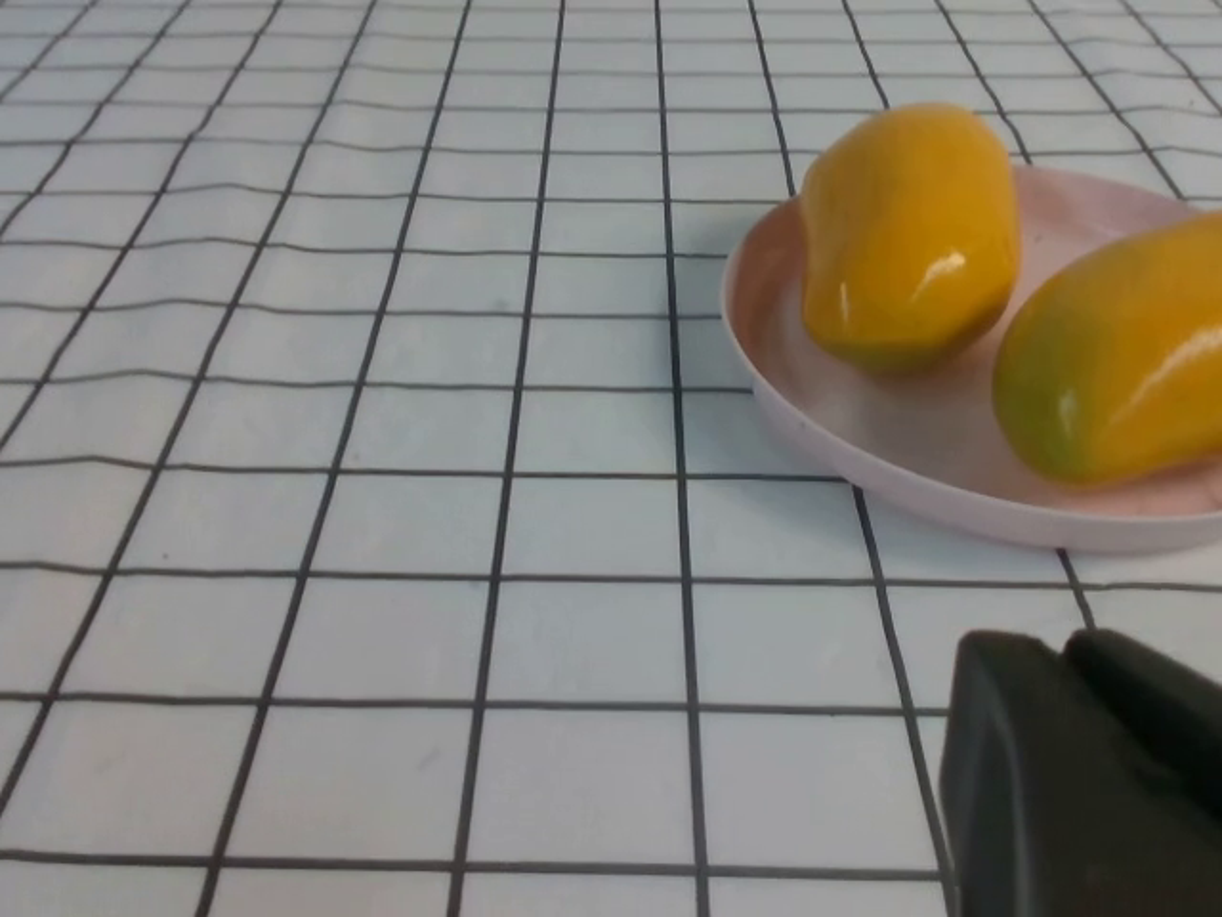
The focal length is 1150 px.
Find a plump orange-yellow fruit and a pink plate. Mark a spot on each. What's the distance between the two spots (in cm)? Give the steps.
Plump orange-yellow fruit: pixel (909, 201), depth: about 31.0 cm
Pink plate: pixel (913, 440), depth: about 31.8 cm
Gap across the image: about 6.4 cm
Depth gap = 31.8 - 31.0 = 0.8 cm
Total distance = sqrt(gap across the image^2 + depth gap^2) = sqrt(6.4^2 + 0.8^2) = 6.4 cm
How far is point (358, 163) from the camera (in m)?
0.452
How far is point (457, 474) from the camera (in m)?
0.313
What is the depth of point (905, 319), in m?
0.306
